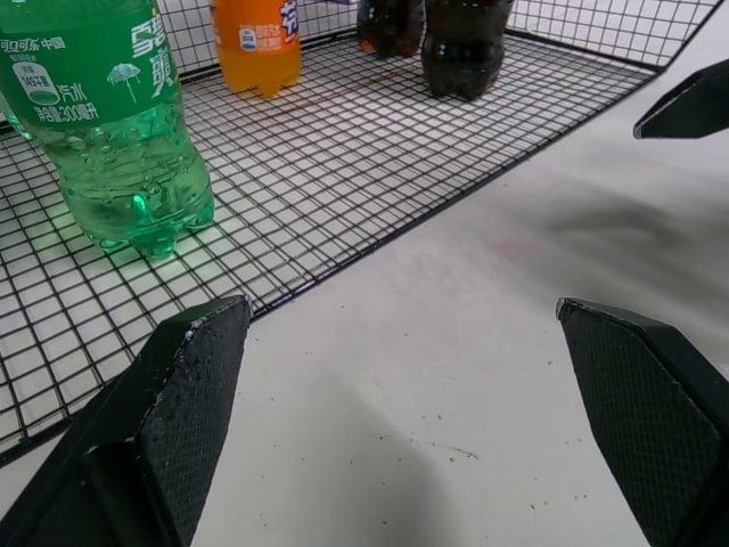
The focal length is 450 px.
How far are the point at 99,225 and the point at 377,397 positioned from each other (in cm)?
14.3

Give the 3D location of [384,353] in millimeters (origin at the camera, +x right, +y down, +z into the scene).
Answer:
(8, 29, 166)

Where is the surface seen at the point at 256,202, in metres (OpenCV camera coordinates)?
(-0.057, -0.039, 0.241)

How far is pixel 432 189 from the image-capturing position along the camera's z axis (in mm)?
244

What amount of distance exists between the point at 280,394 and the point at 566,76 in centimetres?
34.8

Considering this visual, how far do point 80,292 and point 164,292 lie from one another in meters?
0.038

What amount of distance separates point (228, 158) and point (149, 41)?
4.53 inches

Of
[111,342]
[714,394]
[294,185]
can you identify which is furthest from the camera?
[294,185]

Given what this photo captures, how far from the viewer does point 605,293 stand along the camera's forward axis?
0.186 meters

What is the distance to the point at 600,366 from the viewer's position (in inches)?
3.36

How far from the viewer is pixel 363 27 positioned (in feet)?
1.270

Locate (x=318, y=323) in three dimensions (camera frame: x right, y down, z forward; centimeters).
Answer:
(-1.8, 1.9, 17.7)

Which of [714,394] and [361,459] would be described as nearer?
[714,394]

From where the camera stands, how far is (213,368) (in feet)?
0.265

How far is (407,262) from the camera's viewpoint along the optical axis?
202 millimetres

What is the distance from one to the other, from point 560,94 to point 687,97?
6.73 inches

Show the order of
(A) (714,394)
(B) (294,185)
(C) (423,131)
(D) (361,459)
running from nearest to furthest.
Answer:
(A) (714,394)
(D) (361,459)
(B) (294,185)
(C) (423,131)

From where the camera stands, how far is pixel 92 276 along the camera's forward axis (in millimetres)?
203

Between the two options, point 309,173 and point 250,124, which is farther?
point 250,124

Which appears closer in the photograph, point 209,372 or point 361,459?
point 209,372

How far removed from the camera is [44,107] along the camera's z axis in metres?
0.155

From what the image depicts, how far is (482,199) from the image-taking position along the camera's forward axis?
237mm

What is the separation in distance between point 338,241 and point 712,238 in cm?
17.8
